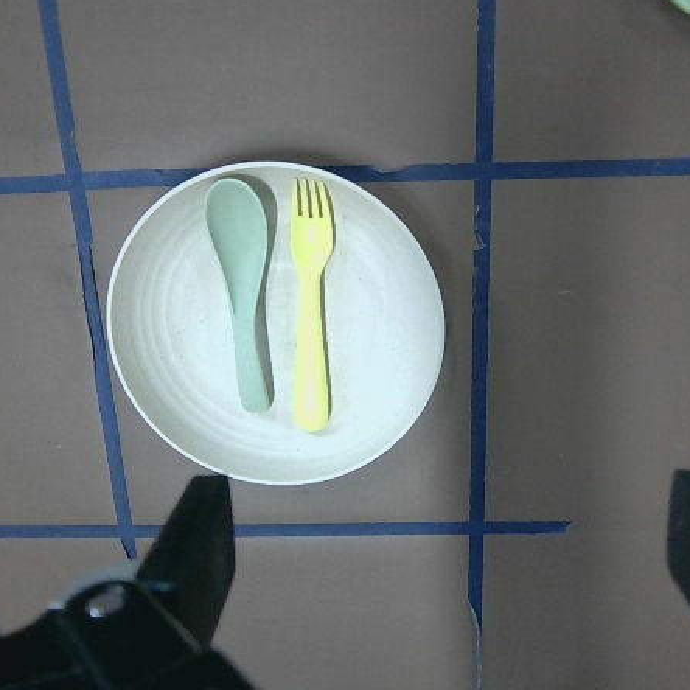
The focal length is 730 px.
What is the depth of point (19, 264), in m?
0.442
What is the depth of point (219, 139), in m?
0.419
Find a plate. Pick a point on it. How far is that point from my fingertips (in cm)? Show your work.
Where the fingertips would meet: at (448, 491), depth ≈ 15.9 cm
Plate: at (168, 297), depth ≈ 44.2 cm
Ahead = object depth - fingertip depth = 44.2 - 15.9 = 28.3 cm
Right of the fingertips ≈ -15.0 cm
Down from the fingertips ≈ -4.9 cm
Distance = sqrt(ahead^2 + right^2 + down^2) = sqrt(28.3^2 + (-15.0)^2 + (-4.9)^2) = 32.4 cm
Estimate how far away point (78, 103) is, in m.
0.413
